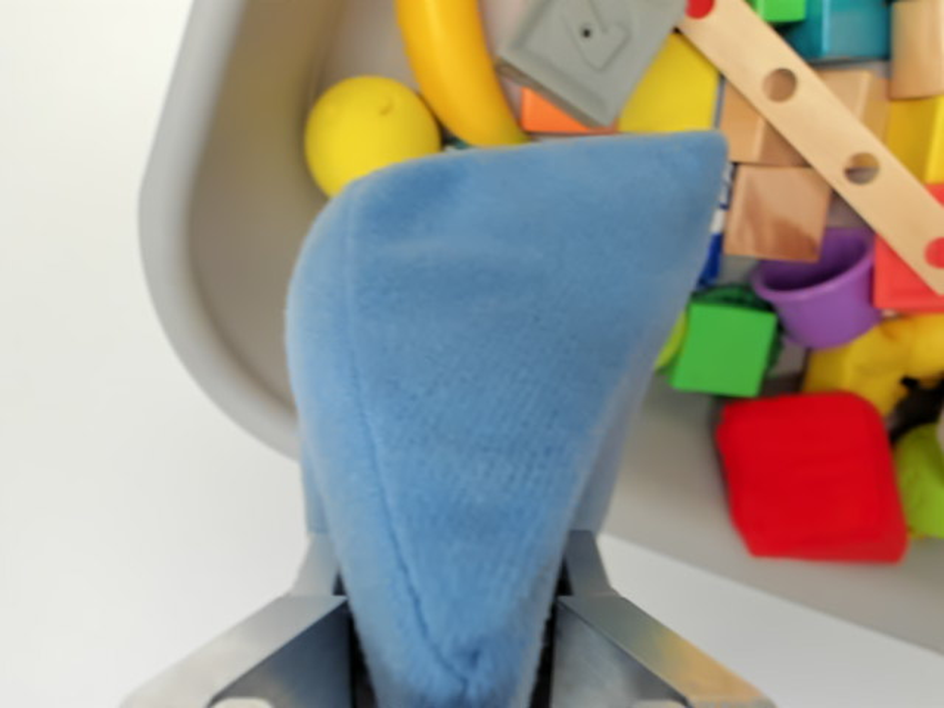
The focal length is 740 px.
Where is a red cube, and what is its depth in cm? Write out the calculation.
Position in the image: (807, 463)
Edges: (800, 395), (820, 559)
Size in the image = √((820 - 800)² + (559 - 395)²) = 165 px
True size ≈ 8.0 cm
Depth = focal length × true size / size in the image = 740 × 8.0 / 165 = 35.9 cm
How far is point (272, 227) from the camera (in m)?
0.329
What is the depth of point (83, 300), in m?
0.403
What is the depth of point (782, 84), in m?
0.331
